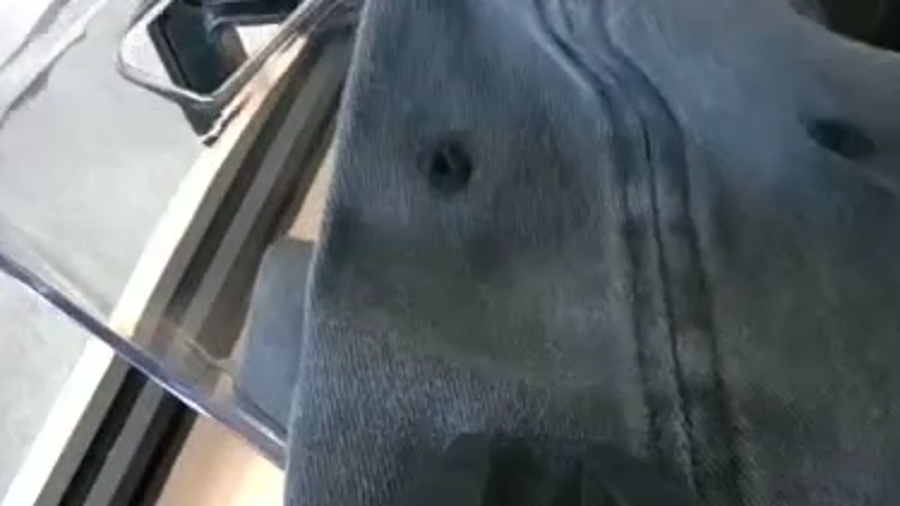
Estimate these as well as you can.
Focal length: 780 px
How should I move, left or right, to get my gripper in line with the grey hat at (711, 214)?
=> right
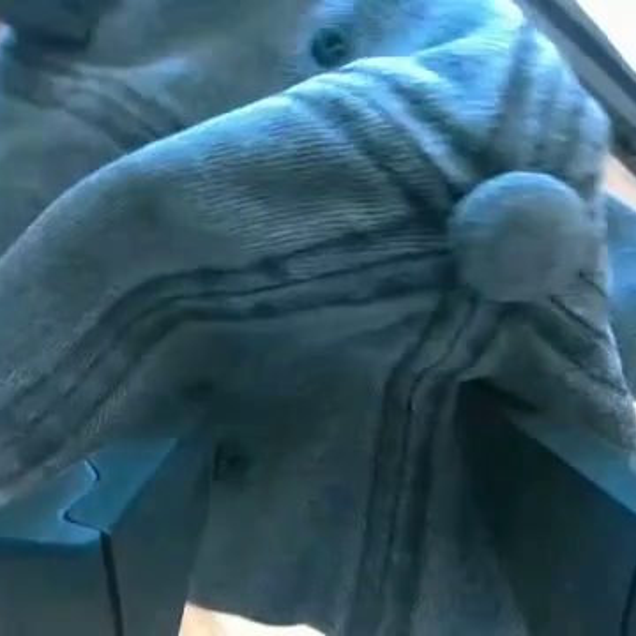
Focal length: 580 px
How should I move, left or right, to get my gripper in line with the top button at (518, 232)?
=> right
